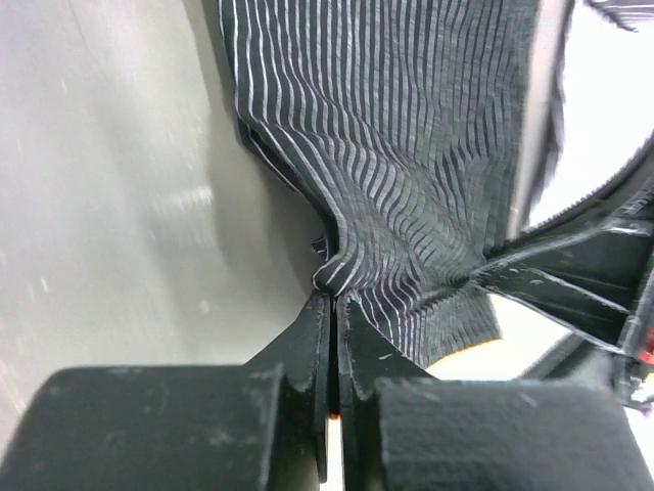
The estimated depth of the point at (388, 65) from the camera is 0.184 meters.
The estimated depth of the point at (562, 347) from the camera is 0.323 meters.
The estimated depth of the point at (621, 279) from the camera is 0.171 meters.
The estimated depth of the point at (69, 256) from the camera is 0.125 meters.
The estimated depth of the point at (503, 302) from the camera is 0.264 meters.
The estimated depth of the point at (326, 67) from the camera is 0.168 meters.
